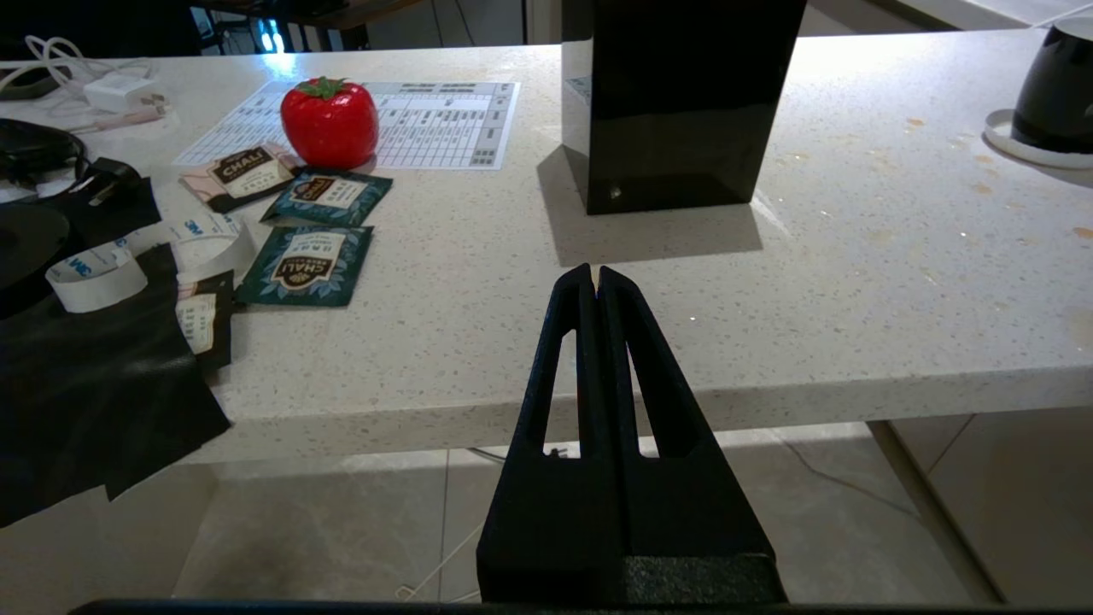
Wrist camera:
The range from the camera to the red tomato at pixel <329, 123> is 449 mm.
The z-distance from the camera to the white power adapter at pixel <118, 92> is 576 mm.
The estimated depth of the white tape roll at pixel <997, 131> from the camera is 516 mm.
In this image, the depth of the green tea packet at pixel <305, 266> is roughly 374 mm.
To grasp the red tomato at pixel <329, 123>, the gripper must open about 74 mm.
